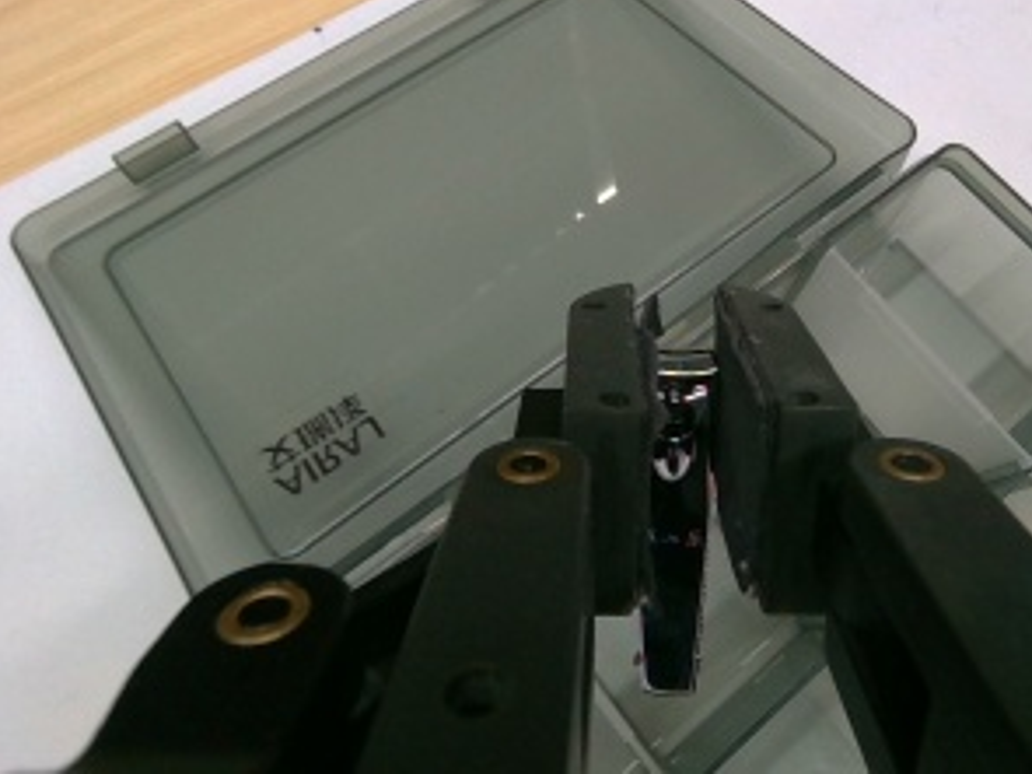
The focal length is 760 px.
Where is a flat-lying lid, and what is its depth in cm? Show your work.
Location: (578, 131)
Edge pixels: (114, 434), (769, 22)
Size in pixels = √((769 - 114)² + (434 - 22)²) = 774 px
Real size ≈ 20.3 cm
Depth = focal length · real size / size in pixels = 760 · 20.3 / 774 = 19.9 cm
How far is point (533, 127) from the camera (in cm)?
21.9
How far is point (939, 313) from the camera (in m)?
0.213
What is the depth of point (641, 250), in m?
0.207
